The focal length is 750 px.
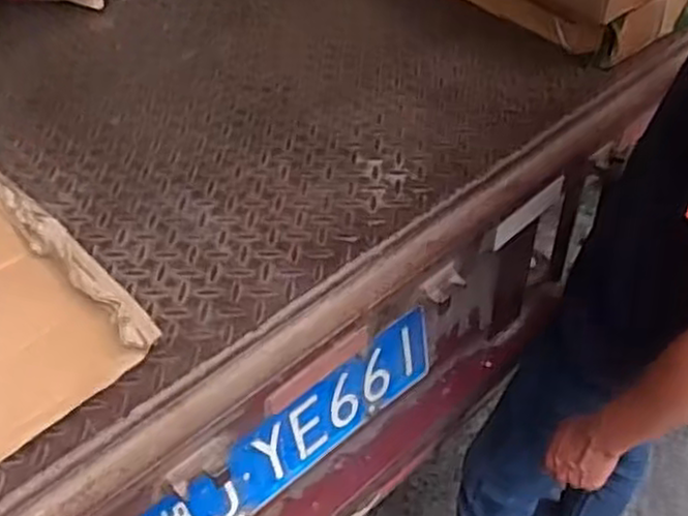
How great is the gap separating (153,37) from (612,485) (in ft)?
3.504

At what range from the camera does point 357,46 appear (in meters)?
1.152

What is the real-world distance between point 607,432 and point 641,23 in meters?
0.634

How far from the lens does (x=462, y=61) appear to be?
111.4cm

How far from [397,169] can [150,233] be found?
309mm

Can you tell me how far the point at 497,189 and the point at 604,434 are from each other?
327mm

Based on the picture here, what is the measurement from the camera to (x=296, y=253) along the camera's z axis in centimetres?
85.9

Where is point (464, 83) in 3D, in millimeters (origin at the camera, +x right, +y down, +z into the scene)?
(173, -244, 1075)

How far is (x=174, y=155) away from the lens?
981 mm

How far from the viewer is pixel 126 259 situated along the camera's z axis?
2.803 feet

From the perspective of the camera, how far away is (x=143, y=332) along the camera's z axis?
0.752 m

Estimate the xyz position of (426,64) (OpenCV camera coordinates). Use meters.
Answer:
(0.124, -0.277, 1.108)

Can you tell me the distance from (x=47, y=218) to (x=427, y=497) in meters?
1.069

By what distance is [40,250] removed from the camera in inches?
32.83

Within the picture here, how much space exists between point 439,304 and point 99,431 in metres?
0.398

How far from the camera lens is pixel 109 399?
2.393 feet

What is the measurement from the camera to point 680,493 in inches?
62.19

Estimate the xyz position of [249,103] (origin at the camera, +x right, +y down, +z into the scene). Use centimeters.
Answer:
(-12.4, -20.6, 105.2)
